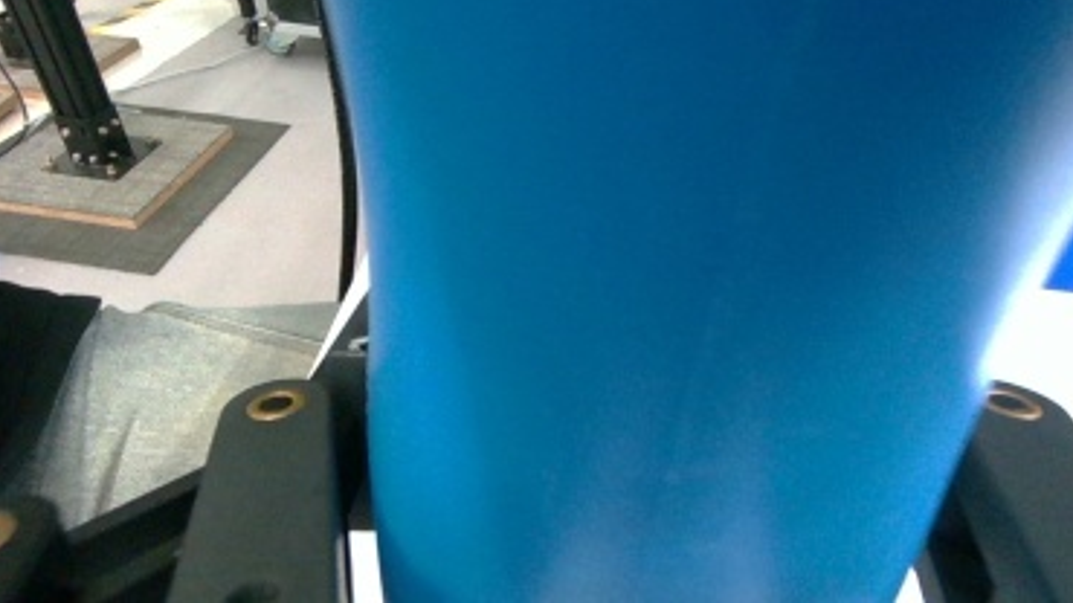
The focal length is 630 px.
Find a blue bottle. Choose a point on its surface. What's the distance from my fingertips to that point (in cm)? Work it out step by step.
Where the fingertips would meet: pixel (591, 291), depth ≈ 11.2 cm
Blue bottle: pixel (740, 126), depth ≈ 4.0 cm
Ahead = object depth − fingertip depth = 4.0 − 11.2 = -7.2 cm
Right of the fingertips ≈ 0.4 cm
Down from the fingertips ≈ -1.5 cm
Distance = √(ahead² + right² + down²) = √((-7.2)² + 0.4² + (-1.5)²) = 7.4 cm
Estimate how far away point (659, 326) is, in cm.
4.7
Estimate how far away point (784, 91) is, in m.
0.04
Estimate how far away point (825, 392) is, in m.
0.05
